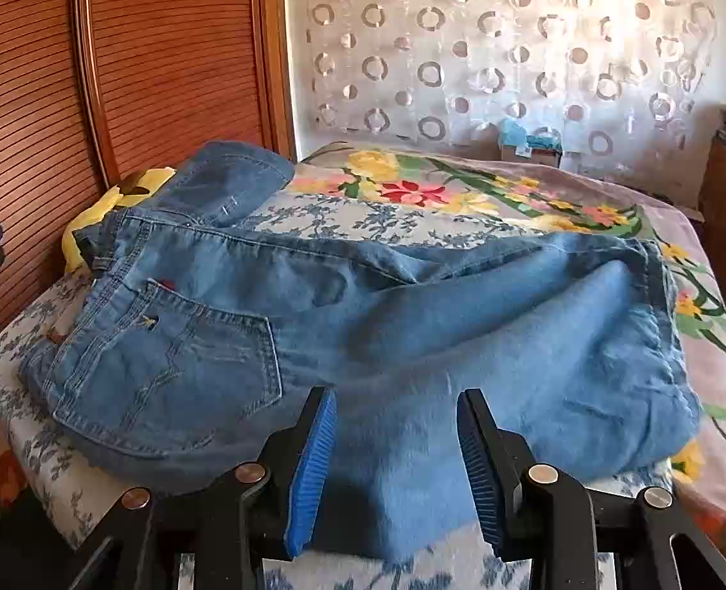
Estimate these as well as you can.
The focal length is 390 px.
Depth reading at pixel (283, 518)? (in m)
0.066 m.
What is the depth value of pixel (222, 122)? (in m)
1.274 m.
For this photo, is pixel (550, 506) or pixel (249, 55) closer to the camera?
Pixel (550, 506).
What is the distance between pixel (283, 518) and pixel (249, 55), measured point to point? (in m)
1.610 m.
